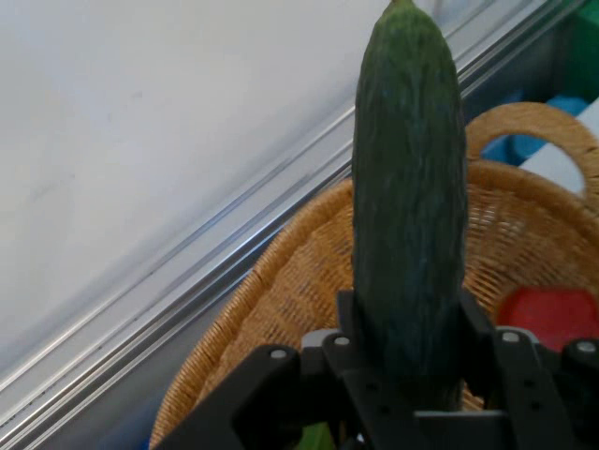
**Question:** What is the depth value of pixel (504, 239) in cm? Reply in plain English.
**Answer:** It's about 43.7 cm away.

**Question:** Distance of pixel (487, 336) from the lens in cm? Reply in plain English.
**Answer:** Estimated at 13.8 cm.

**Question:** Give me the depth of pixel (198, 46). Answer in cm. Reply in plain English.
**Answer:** The camera is 47.3 cm from pixel (198, 46).

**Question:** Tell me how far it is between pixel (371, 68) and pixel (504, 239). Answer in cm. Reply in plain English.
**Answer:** Looks like 33.5 cm.

